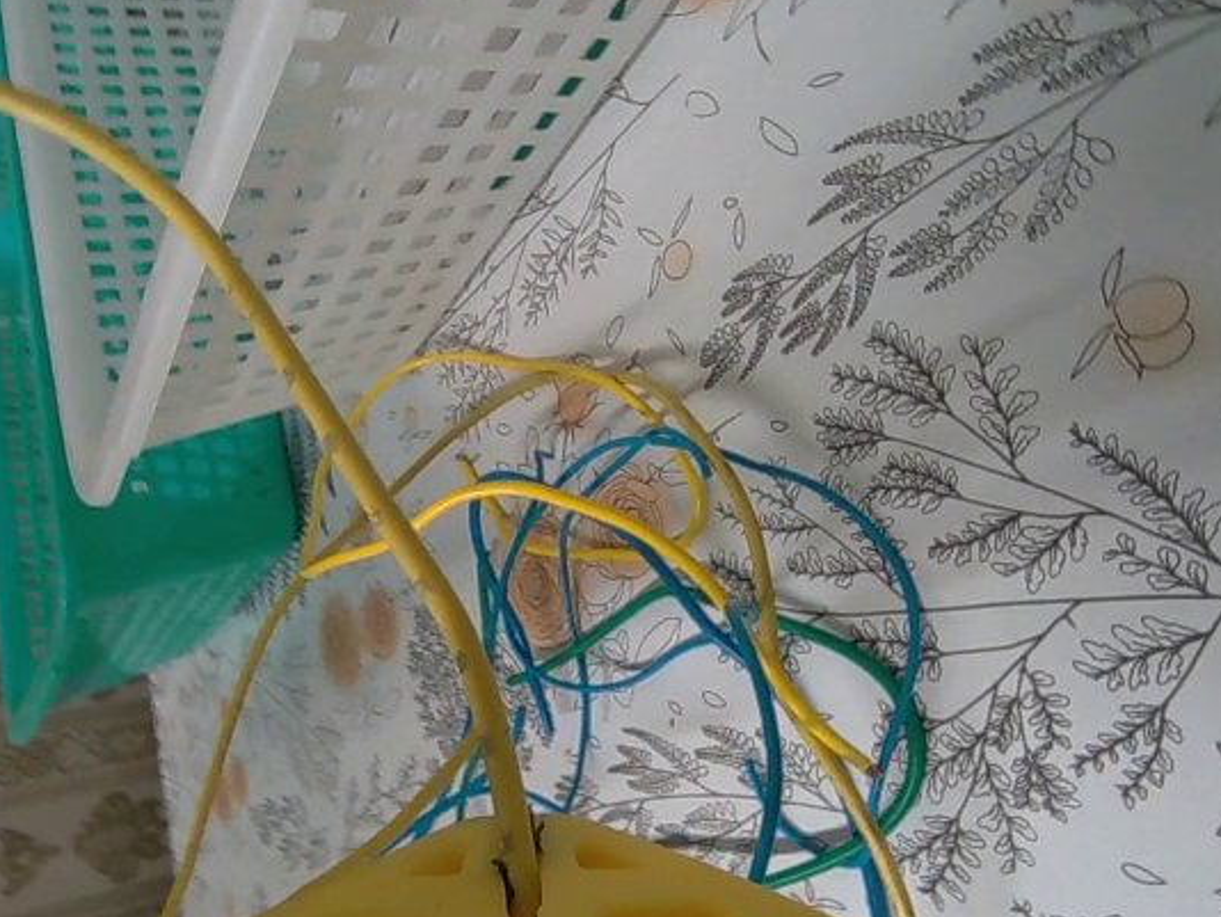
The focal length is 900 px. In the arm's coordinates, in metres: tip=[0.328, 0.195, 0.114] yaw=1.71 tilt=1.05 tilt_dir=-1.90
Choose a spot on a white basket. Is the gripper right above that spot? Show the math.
White basket: at (376, 117)
Where the gripper would land: (1027, 714)
Offset right in the picture ≈ -0.085 m
Offset up in the picture ≈ 0.113 m
Picture right, in the arm's axes = (cos(yaw), sin(yaw)) = (cos(1.71), sin(1.71)) = (-0.139, 0.990)
Picture up, in the arm's axes = (-sin(yaw), cos(yaw)) = (-0.990, -0.139)
Move = offset right · picture right + offset up · picture up = -0.085 · (-0.139, 0.990) + 0.113 · (-0.990, -0.139) = (-0.100, -0.100) m
Goal = tip + move = (0.328, 0.195) + (-0.100, -0.100) = (0.228, 0.095) m
Distance to move = √((-0.100)² + (-0.100)²) = 0.141 m
Lined up (within 0.02 m)? 0.141 ≥ 0.02, so no
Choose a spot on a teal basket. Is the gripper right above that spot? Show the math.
Teal basket: at (106, 593)
Where the gripper would land: (1027, 714)
Offset right in the picture ≈ -0.275 m
Offset up in the picture ≈ 0.004 m
Picture right, in the arm's axes = (cos(yaw), sin(yaw)) = (cos(1.71), sin(1.71)) = (-0.139, 0.990)
Picture up, in the arm's axes = (-sin(yaw), cos(yaw)) = (-0.990, -0.139)
Move = offset right · picture right + offset up · picture up = -0.275 · (-0.139, 0.990) + 0.004 · (-0.990, -0.139) = (0.034, -0.273) m
Goal = tip + move = (0.328, 0.195) + (0.034, -0.273) = (0.362, -0.078) m
Distance to move = √(0.034² + (-0.273)²) = 0.275 m
Lined up (within 0.02 m)? 0.275 ≥ 0.02, so no
